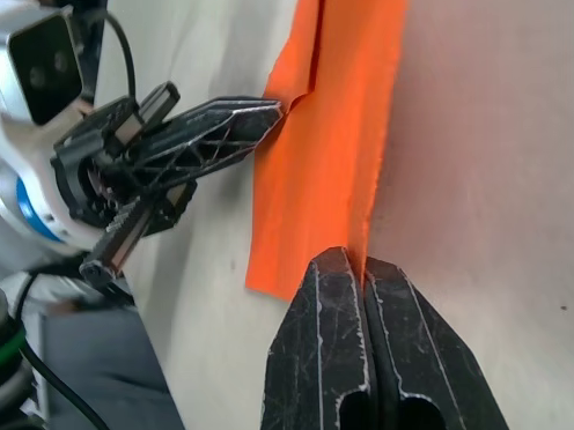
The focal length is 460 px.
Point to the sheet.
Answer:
(331,133)

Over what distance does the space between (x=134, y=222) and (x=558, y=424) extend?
18.3cm

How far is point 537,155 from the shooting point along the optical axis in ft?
0.348

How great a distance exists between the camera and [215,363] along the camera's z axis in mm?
253

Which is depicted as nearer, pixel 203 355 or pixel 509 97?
pixel 509 97

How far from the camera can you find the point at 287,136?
0.199 meters

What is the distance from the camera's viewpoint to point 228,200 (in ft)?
0.830

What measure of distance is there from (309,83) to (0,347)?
25.6 cm

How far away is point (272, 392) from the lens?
0.202 feet

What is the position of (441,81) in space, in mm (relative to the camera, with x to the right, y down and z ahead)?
(46, -40, 132)

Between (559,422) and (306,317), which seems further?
(559,422)

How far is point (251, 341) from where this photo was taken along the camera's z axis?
221 mm

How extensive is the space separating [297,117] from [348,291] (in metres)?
0.131

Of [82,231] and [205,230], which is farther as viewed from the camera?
[205,230]

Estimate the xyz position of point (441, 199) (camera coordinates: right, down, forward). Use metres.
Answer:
(0.045, -0.004, 0.130)

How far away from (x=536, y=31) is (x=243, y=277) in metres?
0.169

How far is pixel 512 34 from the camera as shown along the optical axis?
0.114m

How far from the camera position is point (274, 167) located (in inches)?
8.16
